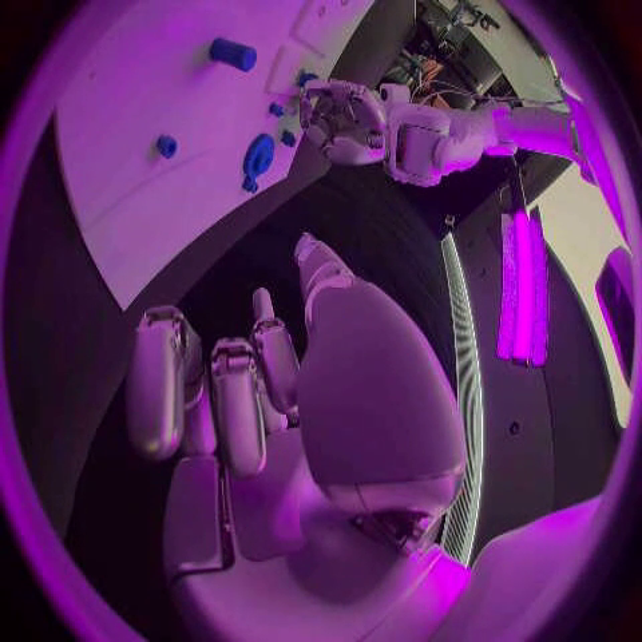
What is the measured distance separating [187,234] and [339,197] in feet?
4.404

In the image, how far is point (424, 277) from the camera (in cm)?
153.5

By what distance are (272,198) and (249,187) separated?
0.171m

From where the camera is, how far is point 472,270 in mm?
1580

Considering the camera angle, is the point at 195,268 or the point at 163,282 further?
the point at 195,268

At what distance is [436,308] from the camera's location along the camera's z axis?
4.783 ft

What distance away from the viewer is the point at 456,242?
1995 mm

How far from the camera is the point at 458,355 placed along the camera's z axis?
1.298 meters

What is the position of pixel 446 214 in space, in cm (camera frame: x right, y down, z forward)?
(195.5, -128.1, 211.8)

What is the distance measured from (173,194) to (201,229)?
89 millimetres

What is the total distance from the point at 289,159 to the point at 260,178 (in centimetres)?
9.9

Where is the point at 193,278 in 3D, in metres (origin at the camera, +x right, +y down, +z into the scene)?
(-0.226, -0.062, 0.283)

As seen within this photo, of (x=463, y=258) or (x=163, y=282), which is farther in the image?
(x=463, y=258)

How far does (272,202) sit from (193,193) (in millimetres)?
288

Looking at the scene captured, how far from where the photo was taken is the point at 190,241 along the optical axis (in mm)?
213

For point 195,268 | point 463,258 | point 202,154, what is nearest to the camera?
point 202,154

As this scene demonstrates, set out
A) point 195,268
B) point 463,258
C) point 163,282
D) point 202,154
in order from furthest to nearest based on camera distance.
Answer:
point 463,258 → point 195,268 → point 163,282 → point 202,154

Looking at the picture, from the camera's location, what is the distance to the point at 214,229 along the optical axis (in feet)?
0.852

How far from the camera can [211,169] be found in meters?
0.167

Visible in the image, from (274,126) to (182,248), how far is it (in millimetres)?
203

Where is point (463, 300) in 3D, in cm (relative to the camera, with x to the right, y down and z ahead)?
(153.9, -17.2, 150.9)

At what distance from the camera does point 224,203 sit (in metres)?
0.238
